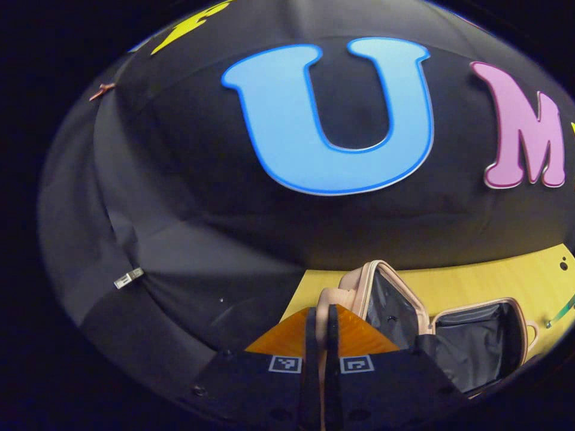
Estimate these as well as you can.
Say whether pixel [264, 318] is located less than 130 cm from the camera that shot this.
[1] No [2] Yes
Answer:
[2] Yes
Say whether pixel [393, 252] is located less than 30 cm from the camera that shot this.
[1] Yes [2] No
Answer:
[2] No
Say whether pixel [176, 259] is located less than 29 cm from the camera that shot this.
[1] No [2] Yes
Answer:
[1] No
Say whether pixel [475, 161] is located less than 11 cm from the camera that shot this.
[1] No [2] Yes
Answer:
[1] No
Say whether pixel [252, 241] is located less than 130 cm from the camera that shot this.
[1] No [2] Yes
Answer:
[2] Yes
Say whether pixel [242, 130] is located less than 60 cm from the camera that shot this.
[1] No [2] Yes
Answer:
[2] Yes
